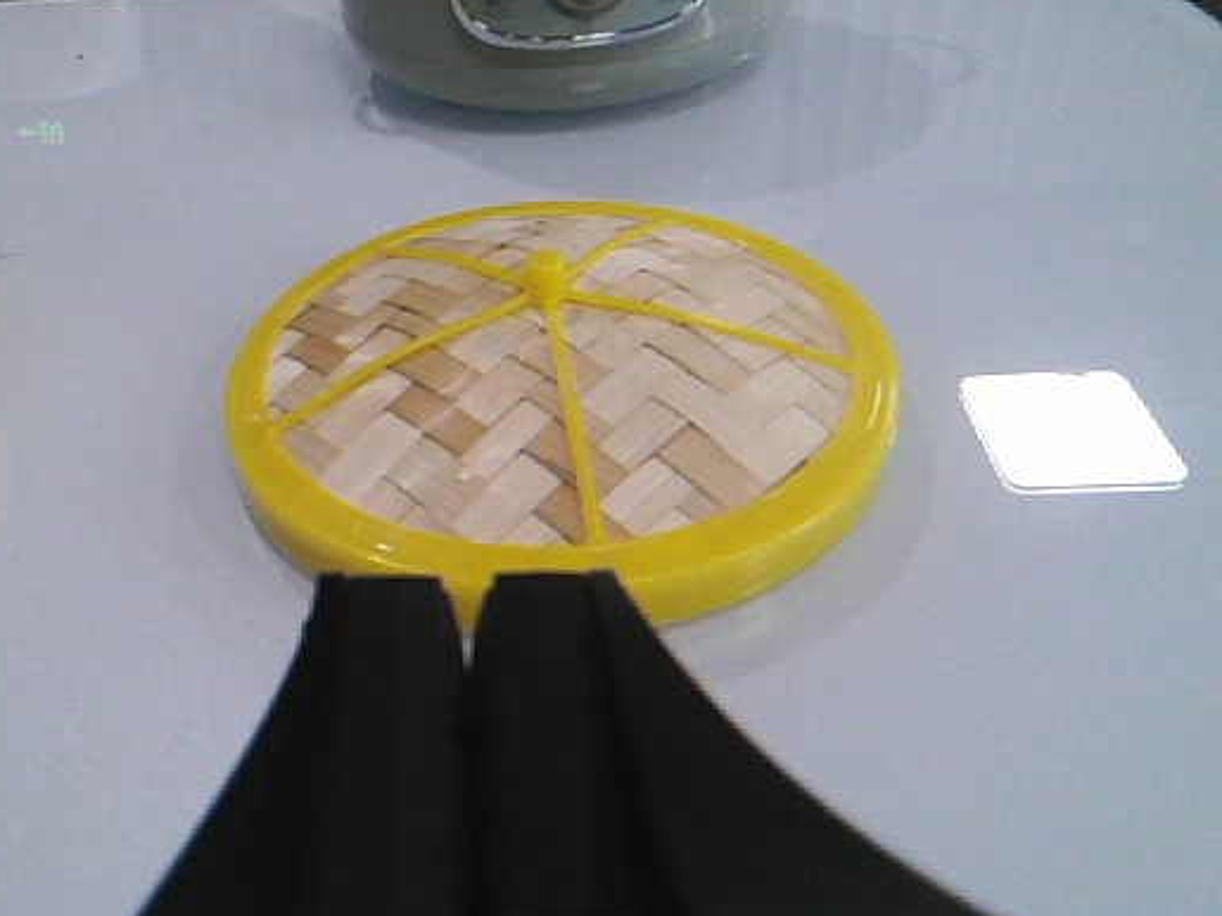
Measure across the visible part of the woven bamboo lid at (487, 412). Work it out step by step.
Actual span ≈ 20.7 cm
Edge pixels: (228, 412), (895, 412)
Span in pixels = 895 - 228 = 667 px
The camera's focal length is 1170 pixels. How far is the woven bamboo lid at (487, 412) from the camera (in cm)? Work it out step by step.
Depth = focal length × actual span / span in pixels = 1170 × 20.7 / 667 = 36.3 cm
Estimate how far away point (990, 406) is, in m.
0.382
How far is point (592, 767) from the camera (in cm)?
8.5
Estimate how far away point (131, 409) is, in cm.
42.0
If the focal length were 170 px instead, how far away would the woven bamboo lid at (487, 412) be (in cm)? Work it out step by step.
Depth = focal length × actual span / span in pixels = 170 × 20.7 / 667 = 5.3 cm
